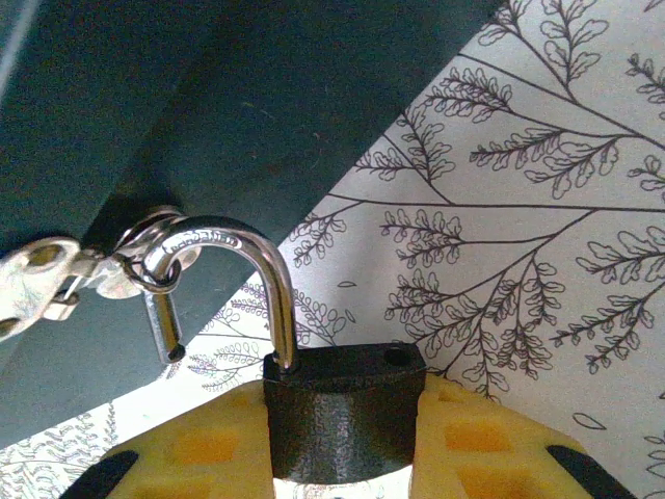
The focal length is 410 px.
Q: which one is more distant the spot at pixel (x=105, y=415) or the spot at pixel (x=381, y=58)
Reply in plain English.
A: the spot at pixel (x=105, y=415)
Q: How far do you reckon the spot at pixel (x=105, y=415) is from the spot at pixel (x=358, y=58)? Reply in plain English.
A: Somewhere around 0.158 m.
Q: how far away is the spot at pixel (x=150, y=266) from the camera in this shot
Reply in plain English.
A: Looks like 0.069 m.
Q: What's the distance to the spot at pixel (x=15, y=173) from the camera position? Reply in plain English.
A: Estimated at 0.047 m.
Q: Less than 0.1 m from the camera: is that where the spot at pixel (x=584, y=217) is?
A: yes
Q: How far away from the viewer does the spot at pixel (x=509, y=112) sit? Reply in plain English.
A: It's roughly 0.082 m from the lens.
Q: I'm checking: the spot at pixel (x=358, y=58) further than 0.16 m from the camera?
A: no
